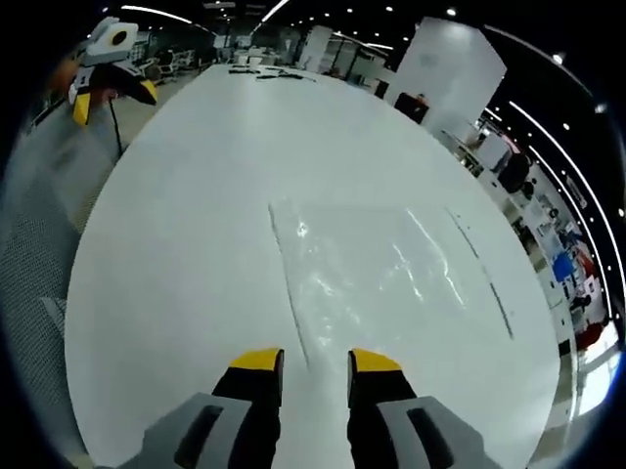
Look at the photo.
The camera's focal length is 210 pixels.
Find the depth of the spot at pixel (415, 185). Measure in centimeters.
It's 35.4 cm away.
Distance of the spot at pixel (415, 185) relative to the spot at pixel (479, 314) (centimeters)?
approx 26.2 cm
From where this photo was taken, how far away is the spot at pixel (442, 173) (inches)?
I'd estimate 19.2 in.
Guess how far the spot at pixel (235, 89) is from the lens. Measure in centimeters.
That's 44.8 cm.
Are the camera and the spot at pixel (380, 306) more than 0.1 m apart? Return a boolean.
True
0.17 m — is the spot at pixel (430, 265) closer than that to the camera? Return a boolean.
False
